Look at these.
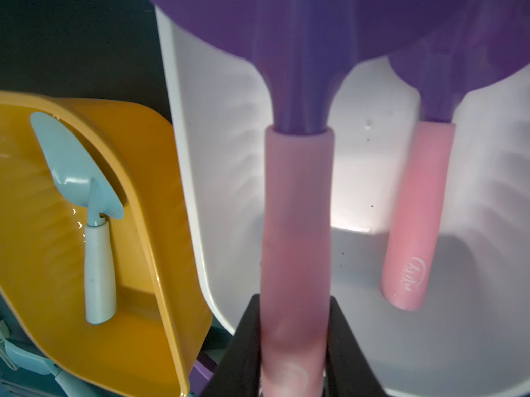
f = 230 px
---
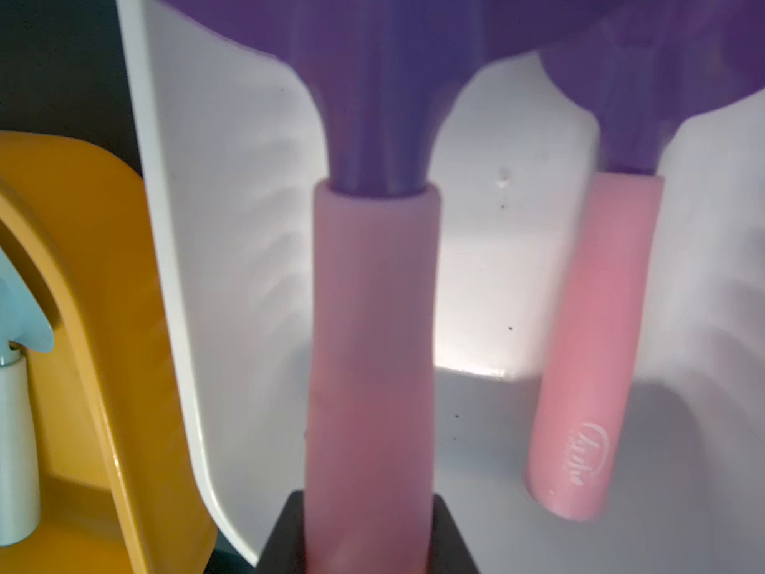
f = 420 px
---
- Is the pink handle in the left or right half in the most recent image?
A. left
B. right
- B. right
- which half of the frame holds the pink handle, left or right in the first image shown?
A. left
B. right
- B. right
